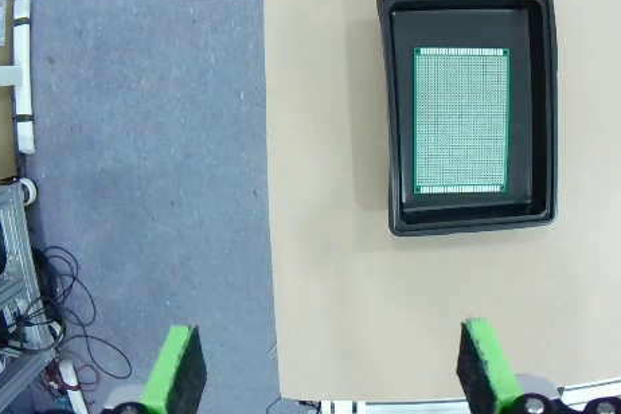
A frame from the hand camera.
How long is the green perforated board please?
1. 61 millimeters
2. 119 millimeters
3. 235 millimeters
2
